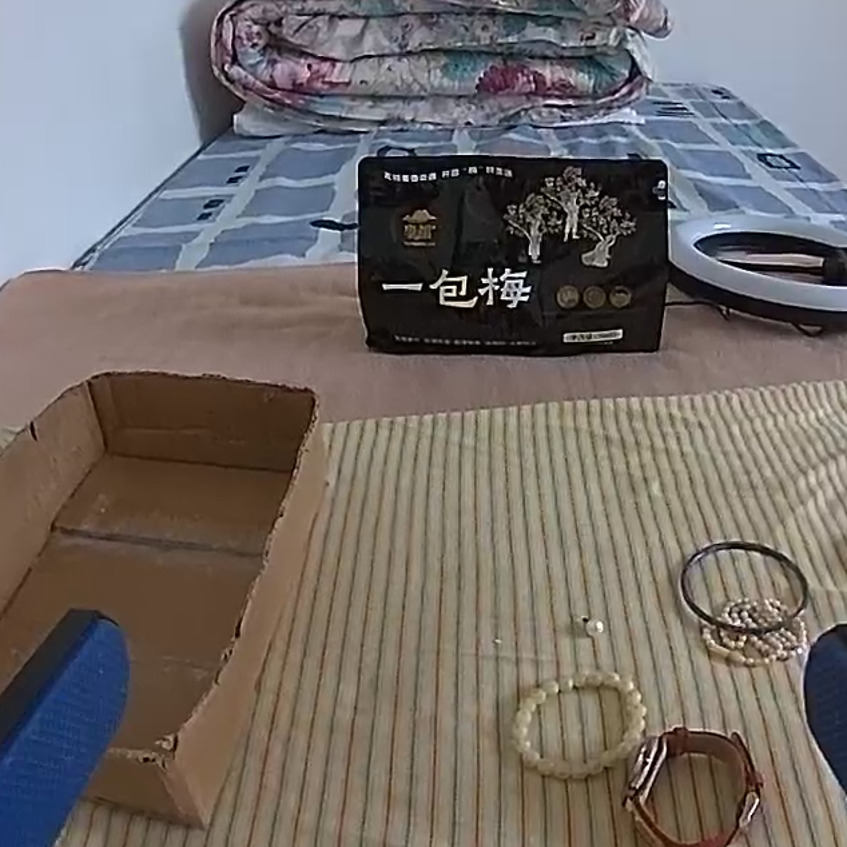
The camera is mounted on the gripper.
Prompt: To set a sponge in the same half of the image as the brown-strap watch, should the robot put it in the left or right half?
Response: Right.

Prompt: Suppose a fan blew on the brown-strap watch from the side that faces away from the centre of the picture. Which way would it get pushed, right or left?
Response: Left.

